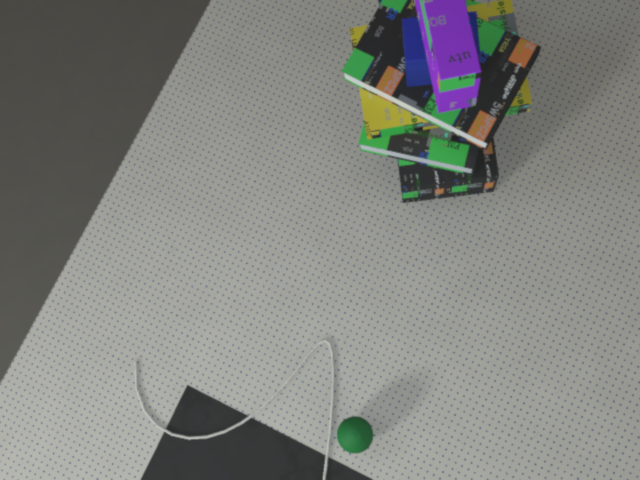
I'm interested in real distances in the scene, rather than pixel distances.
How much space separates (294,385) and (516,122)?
16.81 inches

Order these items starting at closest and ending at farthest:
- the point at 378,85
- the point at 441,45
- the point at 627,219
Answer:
1. the point at 441,45
2. the point at 378,85
3. the point at 627,219

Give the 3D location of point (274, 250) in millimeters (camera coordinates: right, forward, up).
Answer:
(-57, 1064, -13)

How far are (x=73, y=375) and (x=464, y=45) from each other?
2.102 ft

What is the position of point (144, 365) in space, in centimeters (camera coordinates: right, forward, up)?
(-22.0, 105.8, -15.7)

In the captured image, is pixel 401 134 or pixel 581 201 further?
pixel 581 201

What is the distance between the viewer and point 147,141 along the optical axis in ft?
3.646

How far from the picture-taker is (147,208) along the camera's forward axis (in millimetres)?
1095

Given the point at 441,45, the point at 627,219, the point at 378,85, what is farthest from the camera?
the point at 627,219

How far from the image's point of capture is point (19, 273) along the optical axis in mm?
2079

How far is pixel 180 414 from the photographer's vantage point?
3.416 ft

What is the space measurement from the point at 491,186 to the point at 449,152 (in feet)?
0.306

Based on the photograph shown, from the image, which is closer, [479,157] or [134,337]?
[479,157]

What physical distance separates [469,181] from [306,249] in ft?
0.726

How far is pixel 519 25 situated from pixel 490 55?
19.3cm

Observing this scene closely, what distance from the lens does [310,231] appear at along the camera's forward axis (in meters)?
1.063

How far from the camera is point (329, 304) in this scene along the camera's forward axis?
1044mm

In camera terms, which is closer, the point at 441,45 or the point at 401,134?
the point at 441,45

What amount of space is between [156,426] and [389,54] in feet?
1.726

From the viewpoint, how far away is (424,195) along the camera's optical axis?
3.366ft

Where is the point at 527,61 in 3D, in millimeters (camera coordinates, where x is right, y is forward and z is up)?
(223, 909, 192)

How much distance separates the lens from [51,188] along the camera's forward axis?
210.9 cm

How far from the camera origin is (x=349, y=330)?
1.035 metres
